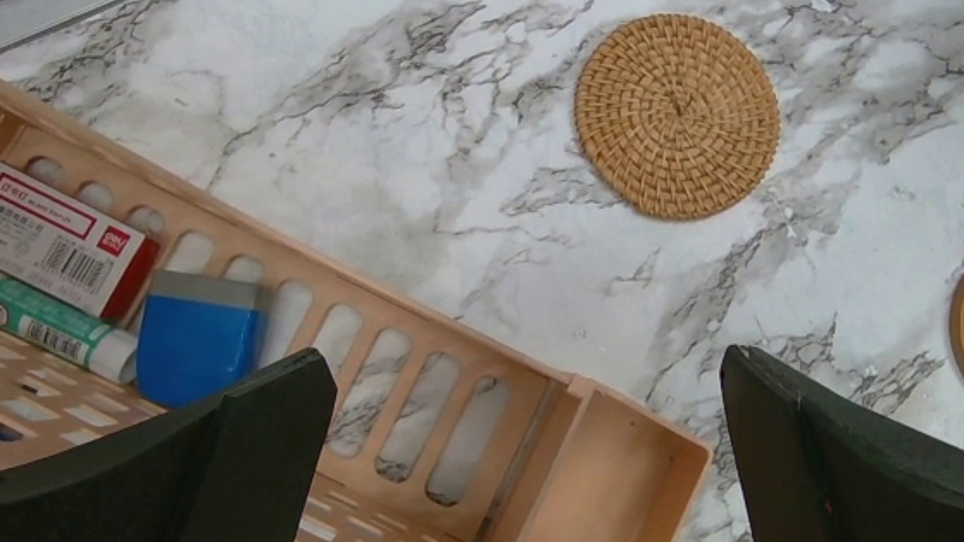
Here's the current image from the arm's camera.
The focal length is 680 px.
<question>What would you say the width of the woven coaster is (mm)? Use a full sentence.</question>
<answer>A grasp on the woven coaster requires a jaw opening of about 100mm.</answer>
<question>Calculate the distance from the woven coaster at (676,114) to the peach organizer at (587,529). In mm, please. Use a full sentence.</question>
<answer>Between the woven coaster and the peach organizer, the distance is 192mm.</answer>
